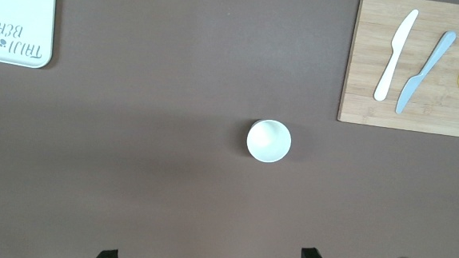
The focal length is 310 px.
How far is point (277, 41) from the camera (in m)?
0.585
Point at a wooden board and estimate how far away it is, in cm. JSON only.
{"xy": [439, 108], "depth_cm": 59.8}
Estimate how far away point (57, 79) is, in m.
0.598
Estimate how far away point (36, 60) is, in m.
0.586
